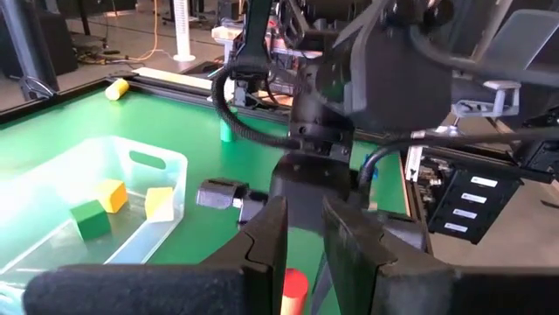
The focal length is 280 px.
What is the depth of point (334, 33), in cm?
19.7
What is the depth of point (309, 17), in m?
0.205
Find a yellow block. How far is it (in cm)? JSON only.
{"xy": [111, 195], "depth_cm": 34.3}
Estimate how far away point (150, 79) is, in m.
0.738
